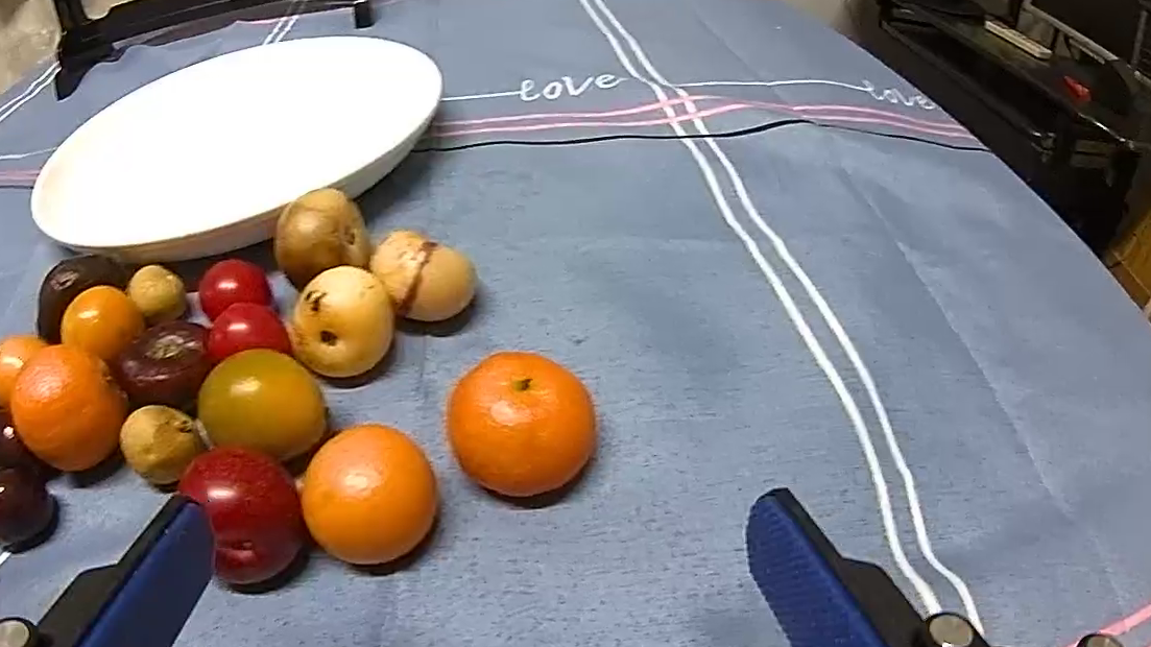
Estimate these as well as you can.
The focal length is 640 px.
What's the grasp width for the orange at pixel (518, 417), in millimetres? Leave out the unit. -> 42
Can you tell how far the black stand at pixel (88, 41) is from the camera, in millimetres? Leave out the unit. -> 584
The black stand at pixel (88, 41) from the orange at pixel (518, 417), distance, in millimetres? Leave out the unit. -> 704
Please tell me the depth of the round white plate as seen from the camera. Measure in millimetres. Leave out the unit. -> 361
